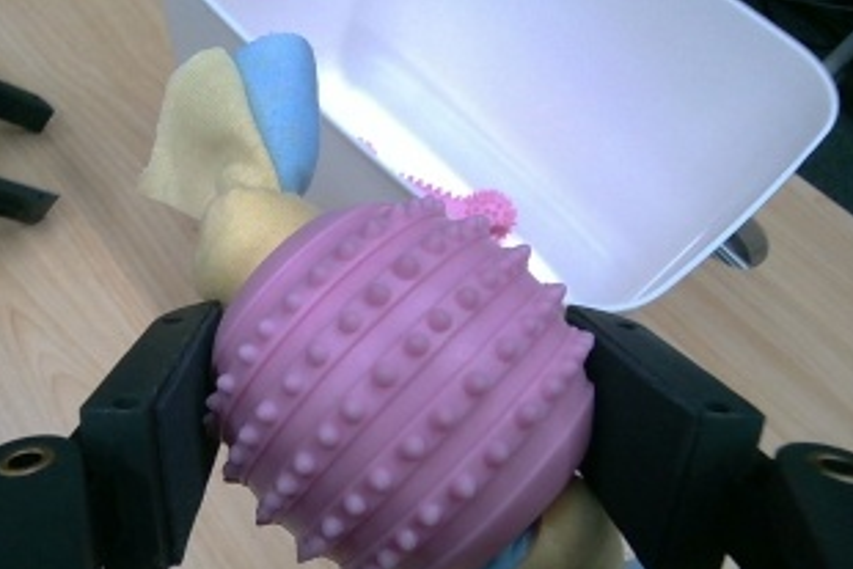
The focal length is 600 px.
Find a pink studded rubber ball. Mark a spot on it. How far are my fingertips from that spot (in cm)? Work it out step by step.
Where the fingertips would meet: pixel (390, 361), depth ≈ 11.2 cm
Pink studded rubber ball: pixel (403, 397), depth ≈ 7.5 cm
Forward = object depth − fingertip depth = 7.5 − 11.2 = -3.7 cm
Right of the fingertips ≈ -0.1 cm
Down from the fingertips ≈ 0.2 cm
Total distance = √(forward² + right² + down²) = √((-3.7)² + (-0.1)² + 0.2²) = 3.7 cm
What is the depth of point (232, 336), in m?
0.085
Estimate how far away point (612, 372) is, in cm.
8.2
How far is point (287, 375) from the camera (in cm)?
7.8
